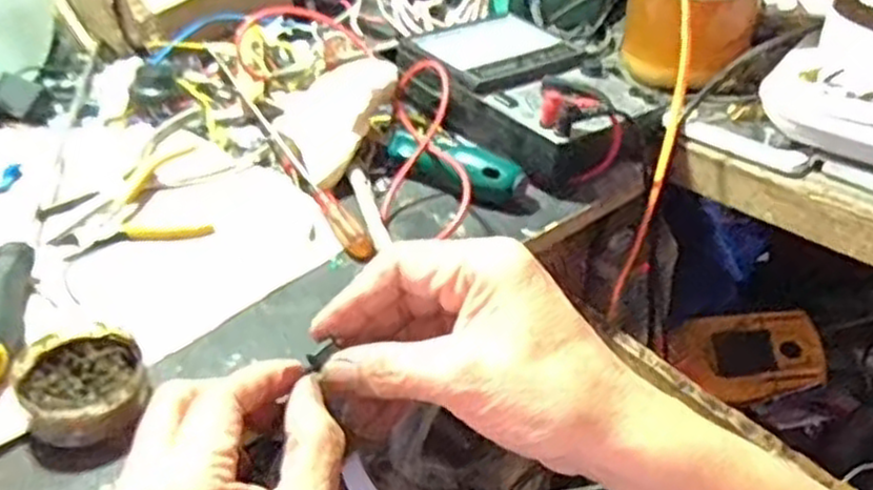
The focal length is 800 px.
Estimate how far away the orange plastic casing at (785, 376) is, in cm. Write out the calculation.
Edges: (669, 362), (825, 352)
True size ≈ 16.4 cm
Size in the image = √((825 − 669)² + (362 − 352)²) = 156 px
Depth = focal length × true size / size in the image = 800 × 16.4 / 156 = 84.1 cm
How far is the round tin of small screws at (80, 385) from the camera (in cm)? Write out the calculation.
Edges: (17, 401), (142, 354)
True size ≈ 6.0 cm
Size in the image = √((142 − 17)² + (401 − 354)²) = 134 px
Depth = focal length × true size / size in the image = 800 × 6.0 / 134 = 35.8 cm
